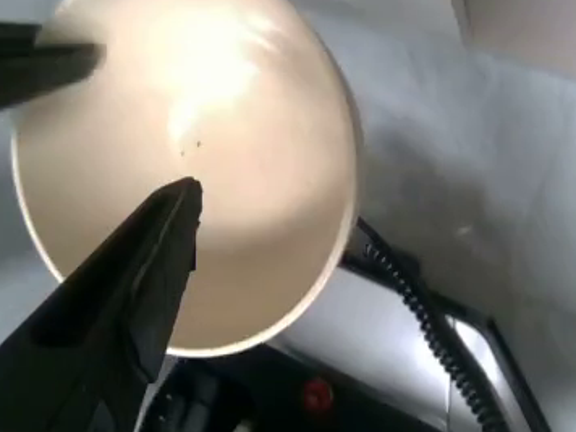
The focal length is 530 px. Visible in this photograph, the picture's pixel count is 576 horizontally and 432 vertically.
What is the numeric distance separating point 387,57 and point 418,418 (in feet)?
1.482

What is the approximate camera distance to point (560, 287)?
2.016ft

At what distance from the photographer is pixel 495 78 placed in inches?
24.93

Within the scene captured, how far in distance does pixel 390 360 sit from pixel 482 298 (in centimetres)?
25.1

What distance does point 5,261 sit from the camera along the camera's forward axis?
725 millimetres

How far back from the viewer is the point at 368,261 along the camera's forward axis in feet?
1.541

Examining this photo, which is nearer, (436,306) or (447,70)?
(436,306)

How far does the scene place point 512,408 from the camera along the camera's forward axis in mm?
420

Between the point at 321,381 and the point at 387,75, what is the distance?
404 millimetres

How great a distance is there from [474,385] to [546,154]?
335 millimetres

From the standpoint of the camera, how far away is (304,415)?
50.4 cm

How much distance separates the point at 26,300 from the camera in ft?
2.571

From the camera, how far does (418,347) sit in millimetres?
442

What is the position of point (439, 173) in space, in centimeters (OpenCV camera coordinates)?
(19.8, -5.5, 66.6)

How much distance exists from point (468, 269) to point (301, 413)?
290mm

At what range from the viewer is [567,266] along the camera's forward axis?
61.1 cm

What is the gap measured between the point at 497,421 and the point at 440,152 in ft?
1.173

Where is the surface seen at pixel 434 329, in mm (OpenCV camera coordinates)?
(123, 94, 431)

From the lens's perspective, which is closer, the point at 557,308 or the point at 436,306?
the point at 436,306

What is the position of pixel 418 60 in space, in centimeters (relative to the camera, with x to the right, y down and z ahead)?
(17.1, -20.3, 66.8)
